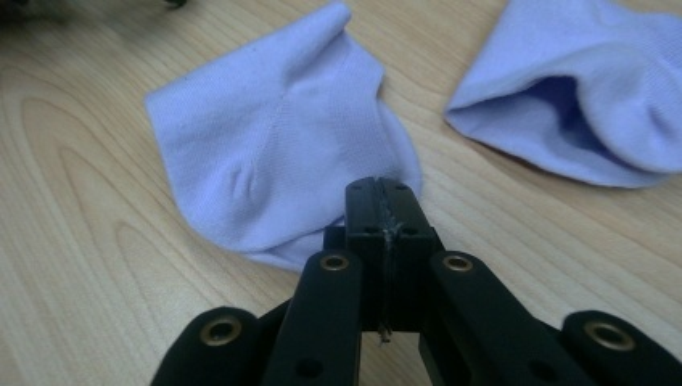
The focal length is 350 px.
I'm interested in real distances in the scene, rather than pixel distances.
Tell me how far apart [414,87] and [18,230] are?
16.4 cm

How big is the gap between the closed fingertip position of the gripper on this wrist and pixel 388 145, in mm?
25

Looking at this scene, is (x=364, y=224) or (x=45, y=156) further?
(x=45, y=156)

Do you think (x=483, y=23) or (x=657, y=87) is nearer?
(x=657, y=87)

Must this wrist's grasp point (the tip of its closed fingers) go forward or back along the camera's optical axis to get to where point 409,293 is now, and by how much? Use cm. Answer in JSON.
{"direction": "back", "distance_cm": 3.5}

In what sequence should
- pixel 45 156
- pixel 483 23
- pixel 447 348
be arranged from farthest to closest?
pixel 483 23 > pixel 45 156 > pixel 447 348

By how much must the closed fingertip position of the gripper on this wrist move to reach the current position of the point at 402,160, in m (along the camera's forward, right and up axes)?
(0.017, 0.014, 0.021)

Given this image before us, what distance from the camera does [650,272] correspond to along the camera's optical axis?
112 millimetres

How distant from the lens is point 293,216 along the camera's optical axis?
11.3 centimetres

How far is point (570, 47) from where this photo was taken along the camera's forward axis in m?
0.124

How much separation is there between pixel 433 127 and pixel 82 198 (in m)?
0.140

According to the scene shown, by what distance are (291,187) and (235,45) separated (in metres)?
0.088

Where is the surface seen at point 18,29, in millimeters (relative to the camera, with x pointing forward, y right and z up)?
(178, -164, 84)

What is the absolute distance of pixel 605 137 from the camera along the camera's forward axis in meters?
0.112

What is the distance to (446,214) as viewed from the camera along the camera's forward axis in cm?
12.4

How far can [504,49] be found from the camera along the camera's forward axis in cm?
13.4

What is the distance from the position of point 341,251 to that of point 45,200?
0.420 feet

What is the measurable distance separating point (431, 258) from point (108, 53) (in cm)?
18.1

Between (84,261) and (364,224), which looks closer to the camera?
(364,224)

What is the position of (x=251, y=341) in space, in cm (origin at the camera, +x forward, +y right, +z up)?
(5.7, -1.4, -2.4)

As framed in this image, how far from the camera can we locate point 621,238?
4.62 inches

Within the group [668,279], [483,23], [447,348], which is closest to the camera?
[447,348]

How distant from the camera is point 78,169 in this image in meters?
0.139

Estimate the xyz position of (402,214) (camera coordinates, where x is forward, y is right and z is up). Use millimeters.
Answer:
(84, 15, -5)

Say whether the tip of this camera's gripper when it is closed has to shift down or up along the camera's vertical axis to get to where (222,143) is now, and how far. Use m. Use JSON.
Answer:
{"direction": "up", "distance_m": 0.025}

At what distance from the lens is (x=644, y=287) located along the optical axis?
0.110 meters

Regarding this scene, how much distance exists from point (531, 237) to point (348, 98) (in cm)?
8.0
